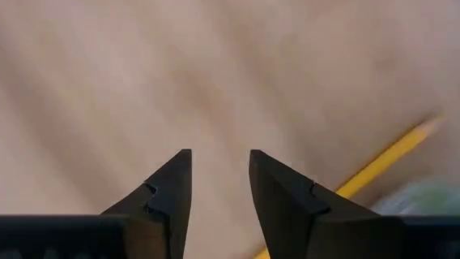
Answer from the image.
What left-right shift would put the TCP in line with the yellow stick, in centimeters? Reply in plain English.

About 11.4 cm to the right.

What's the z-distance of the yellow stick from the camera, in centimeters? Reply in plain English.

Estimated at 15.5 cm.

